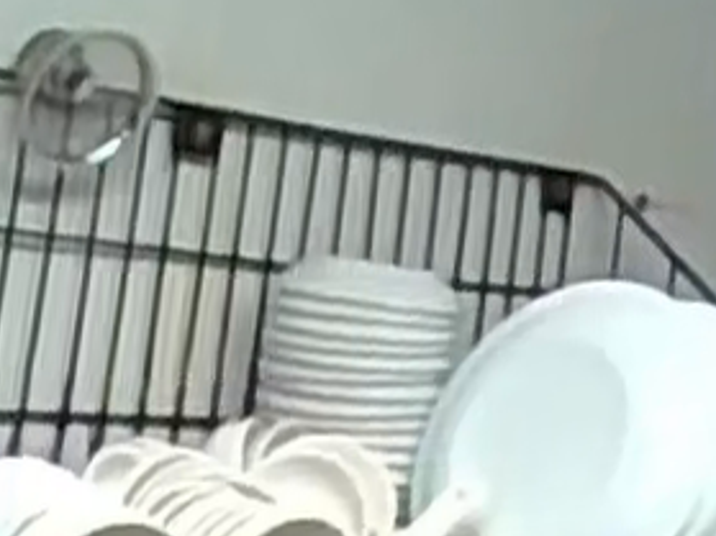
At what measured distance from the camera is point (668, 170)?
124.5 centimetres

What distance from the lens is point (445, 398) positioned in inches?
38.56

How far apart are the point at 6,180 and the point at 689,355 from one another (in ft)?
1.226

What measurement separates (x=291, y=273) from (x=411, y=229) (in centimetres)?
11.3

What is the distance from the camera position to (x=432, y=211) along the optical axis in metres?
1.104

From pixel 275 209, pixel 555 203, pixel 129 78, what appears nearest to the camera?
pixel 129 78

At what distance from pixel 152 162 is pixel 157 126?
22mm

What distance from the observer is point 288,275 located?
1.013 metres

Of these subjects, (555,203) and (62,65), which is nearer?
(62,65)

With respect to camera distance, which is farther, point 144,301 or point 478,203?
point 478,203

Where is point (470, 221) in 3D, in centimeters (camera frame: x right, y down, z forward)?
(7.2, -2.9, 112.5)

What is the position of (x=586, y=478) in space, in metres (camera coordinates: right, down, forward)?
(0.111, 0.102, 0.863)

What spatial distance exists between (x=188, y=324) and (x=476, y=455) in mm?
223

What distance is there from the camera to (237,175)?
1018mm

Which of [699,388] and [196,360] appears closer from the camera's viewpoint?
[699,388]

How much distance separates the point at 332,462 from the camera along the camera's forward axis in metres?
0.928

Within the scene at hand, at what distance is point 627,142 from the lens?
124.0 centimetres

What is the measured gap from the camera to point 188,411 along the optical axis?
102.8cm

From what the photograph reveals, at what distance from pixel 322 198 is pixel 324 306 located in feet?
0.294

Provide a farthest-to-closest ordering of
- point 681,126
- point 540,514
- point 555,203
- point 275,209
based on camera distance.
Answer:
point 681,126
point 555,203
point 275,209
point 540,514

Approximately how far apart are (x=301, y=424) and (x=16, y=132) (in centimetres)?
21.5

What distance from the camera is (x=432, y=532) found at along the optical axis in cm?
84.8

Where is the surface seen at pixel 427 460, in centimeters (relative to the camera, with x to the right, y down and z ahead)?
(3.8, 10.5, 97.2)
